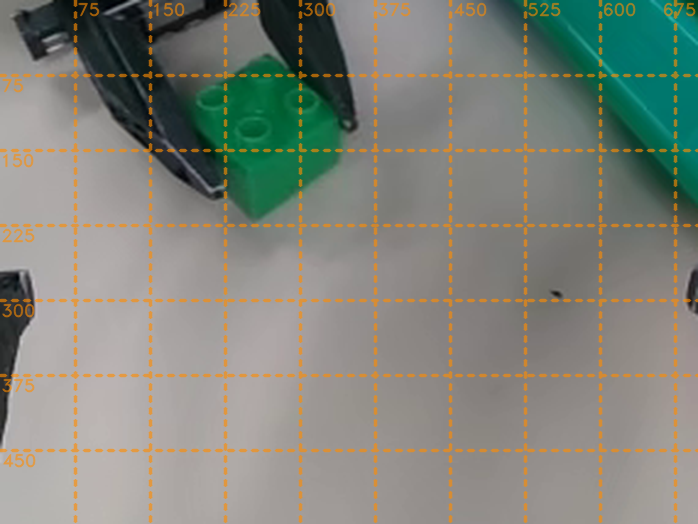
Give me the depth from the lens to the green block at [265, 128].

9.6 inches

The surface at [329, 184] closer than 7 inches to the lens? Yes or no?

no

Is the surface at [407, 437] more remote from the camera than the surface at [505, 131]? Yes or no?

no

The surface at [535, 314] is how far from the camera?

9.7 inches

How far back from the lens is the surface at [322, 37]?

10.3 inches

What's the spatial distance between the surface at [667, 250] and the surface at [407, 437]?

3.6 inches

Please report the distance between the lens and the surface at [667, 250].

10.2 inches

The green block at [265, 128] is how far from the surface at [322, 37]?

1.4 inches

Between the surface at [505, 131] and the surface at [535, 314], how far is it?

2.7 inches

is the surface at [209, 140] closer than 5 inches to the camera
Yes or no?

no

